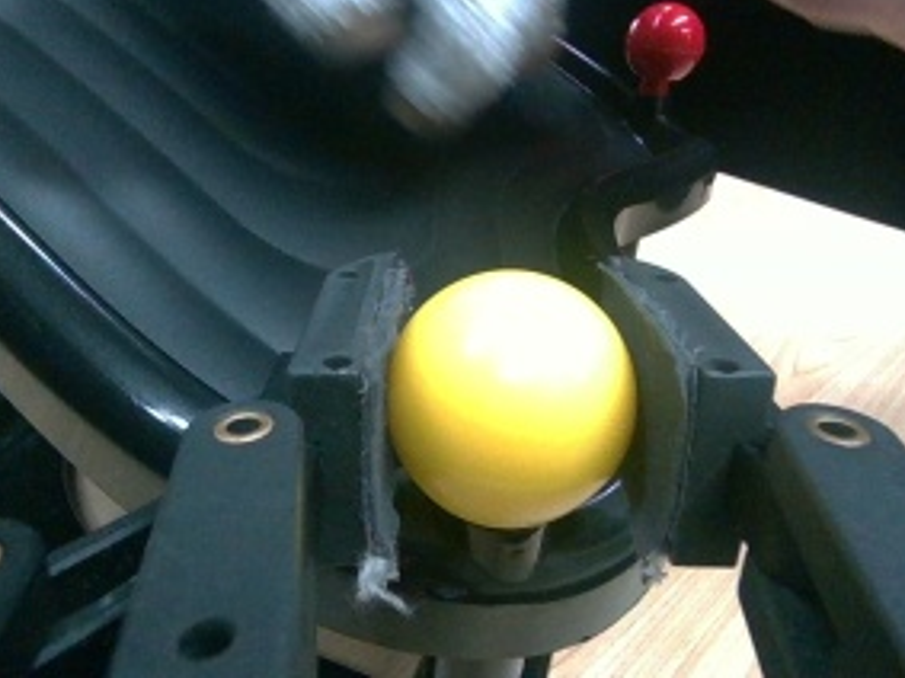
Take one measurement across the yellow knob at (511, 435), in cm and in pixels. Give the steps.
True size: about 3.4 cm
Edge pixels: (511, 270), (511, 529)
Size in pixels = 529 - 270 = 259 px
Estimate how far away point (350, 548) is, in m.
0.080
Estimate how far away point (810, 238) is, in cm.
47.2
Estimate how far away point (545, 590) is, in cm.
10.3
